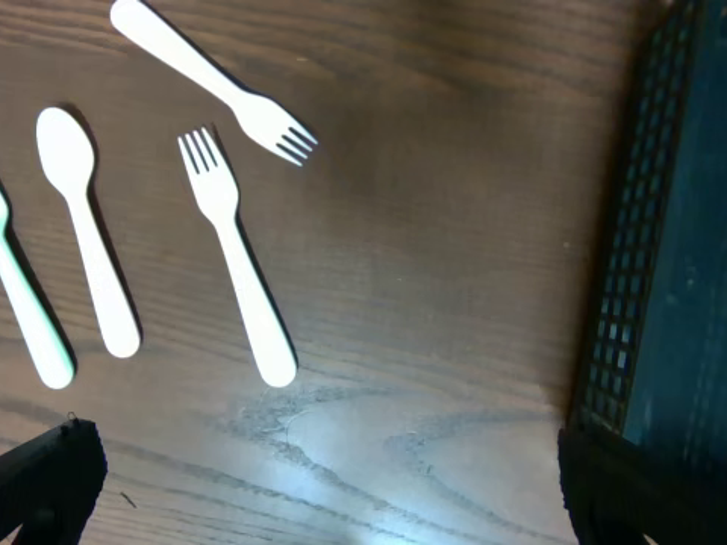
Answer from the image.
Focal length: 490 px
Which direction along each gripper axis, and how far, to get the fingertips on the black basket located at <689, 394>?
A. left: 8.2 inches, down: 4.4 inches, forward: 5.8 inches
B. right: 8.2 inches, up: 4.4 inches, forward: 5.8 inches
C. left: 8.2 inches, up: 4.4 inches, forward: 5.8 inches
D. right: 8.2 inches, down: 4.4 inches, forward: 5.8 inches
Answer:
D
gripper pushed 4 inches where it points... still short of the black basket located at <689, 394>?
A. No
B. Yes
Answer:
B
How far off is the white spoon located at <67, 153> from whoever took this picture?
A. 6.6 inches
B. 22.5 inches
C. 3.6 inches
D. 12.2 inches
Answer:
D
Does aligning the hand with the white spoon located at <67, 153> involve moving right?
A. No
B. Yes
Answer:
A
